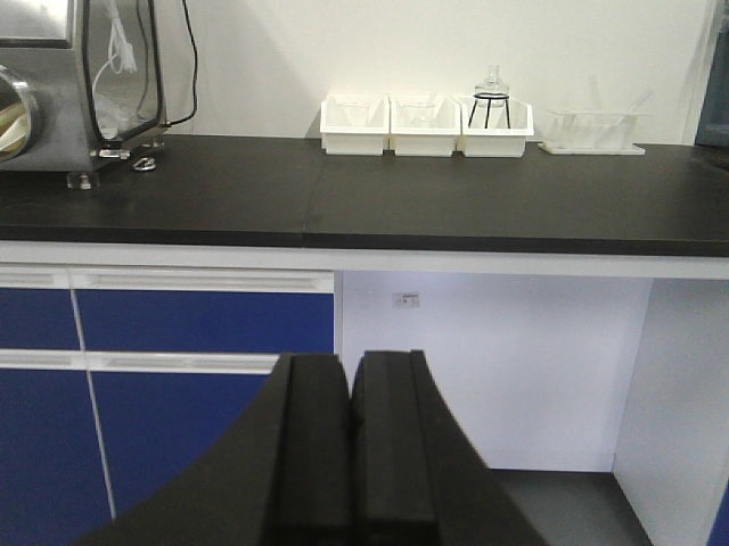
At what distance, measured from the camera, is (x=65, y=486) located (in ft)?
3.256

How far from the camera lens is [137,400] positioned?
921 millimetres

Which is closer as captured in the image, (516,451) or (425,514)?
(425,514)

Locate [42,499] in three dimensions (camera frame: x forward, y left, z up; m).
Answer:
(1.008, 0.557, -0.444)

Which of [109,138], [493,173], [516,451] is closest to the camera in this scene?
[109,138]

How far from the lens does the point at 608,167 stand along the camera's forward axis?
118.9 cm

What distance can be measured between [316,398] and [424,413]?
0.065ft

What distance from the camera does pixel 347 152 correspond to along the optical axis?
4.190 feet

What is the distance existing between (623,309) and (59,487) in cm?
115.3

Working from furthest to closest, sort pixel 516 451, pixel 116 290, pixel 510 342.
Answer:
pixel 516 451 → pixel 510 342 → pixel 116 290

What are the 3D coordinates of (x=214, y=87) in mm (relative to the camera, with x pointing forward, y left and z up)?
(1433, 359, 412)

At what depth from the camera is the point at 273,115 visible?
1.458 metres

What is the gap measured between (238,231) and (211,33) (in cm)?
80.0

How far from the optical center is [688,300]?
1.058 meters

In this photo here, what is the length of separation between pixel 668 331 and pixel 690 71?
0.684 metres

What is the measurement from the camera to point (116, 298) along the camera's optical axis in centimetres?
85.6

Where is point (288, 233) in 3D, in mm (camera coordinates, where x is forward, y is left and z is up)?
(790, 95, 22)

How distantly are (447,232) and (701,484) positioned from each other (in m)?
0.689

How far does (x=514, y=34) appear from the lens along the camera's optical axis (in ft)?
4.497

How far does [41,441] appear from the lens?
95.6 cm

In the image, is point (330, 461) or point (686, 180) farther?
point (686, 180)

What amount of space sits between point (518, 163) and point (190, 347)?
2.533ft

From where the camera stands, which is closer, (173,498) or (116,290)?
(173,498)
